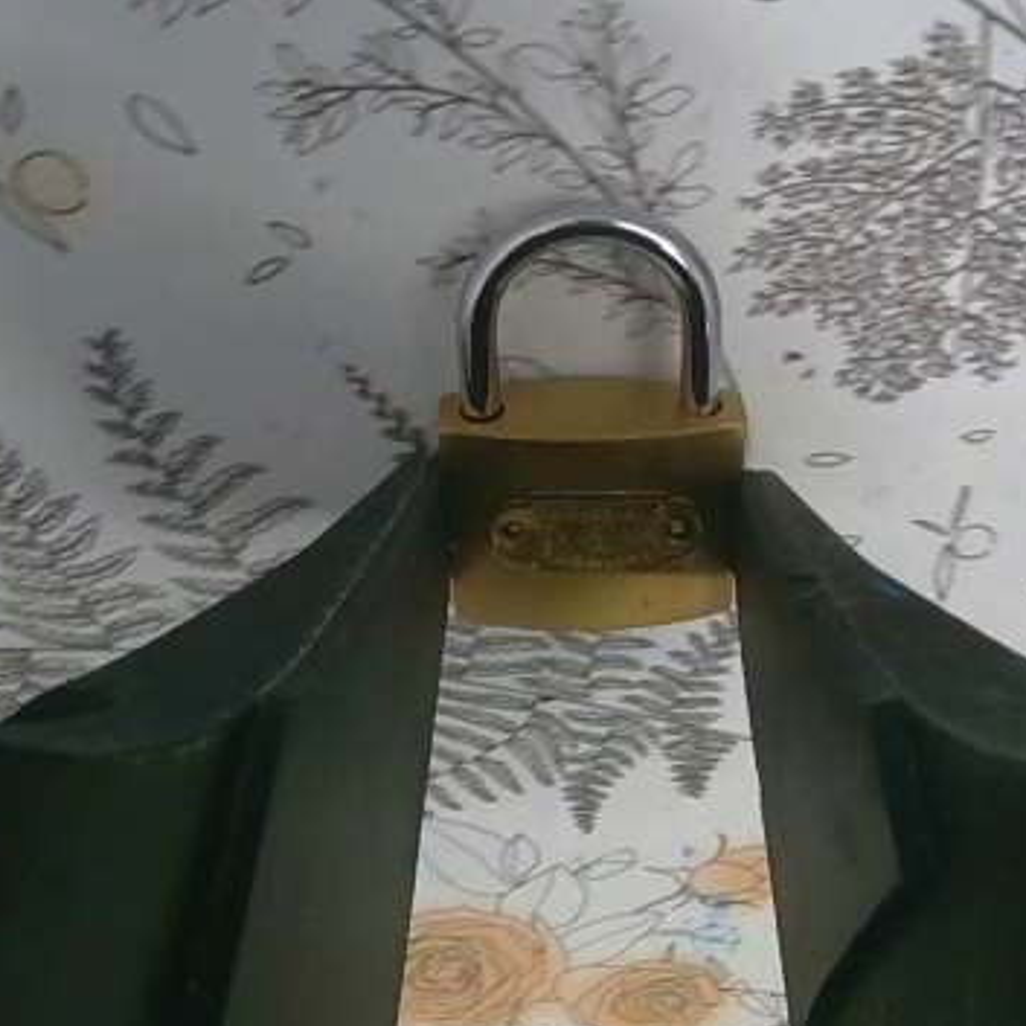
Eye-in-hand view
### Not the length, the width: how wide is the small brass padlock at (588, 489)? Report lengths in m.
I'd estimate 0.037 metres.

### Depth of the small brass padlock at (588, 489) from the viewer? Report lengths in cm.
14.1 centimetres or so.

